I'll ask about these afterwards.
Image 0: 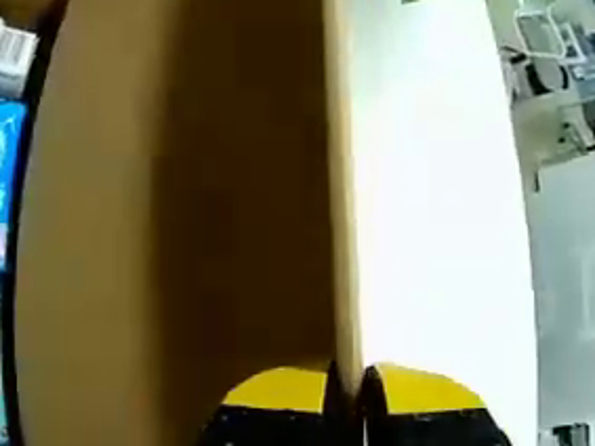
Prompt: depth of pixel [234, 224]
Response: 6.1 inches.

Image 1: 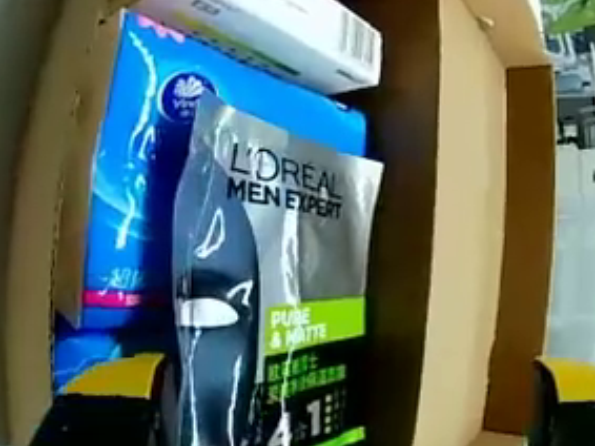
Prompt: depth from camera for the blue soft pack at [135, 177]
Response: 5.0 inches.

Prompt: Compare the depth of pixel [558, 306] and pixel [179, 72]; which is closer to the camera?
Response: Pixel [179, 72].

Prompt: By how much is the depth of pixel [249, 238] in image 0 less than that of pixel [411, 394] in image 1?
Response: 1.6 inches.

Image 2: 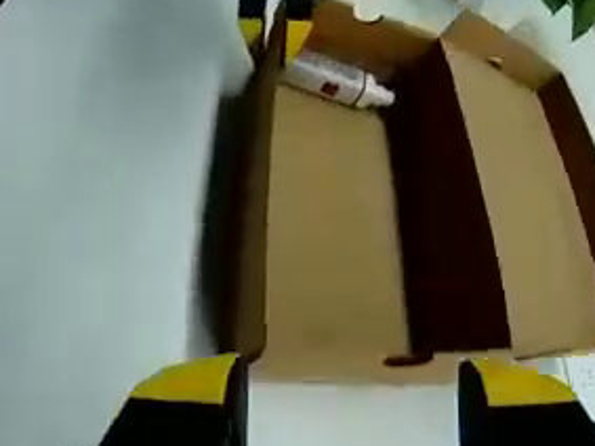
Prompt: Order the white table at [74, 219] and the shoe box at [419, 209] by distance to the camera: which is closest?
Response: The white table.

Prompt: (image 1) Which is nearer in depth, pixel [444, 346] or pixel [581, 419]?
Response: Pixel [581, 419].

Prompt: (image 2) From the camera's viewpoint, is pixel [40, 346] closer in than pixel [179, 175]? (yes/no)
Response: Yes.

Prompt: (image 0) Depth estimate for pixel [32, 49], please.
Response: 8.4 inches.

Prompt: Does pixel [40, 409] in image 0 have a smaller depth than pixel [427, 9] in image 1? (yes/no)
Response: Yes.

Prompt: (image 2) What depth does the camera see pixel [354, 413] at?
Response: 11.3 inches.

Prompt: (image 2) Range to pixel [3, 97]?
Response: 11.7 inches.

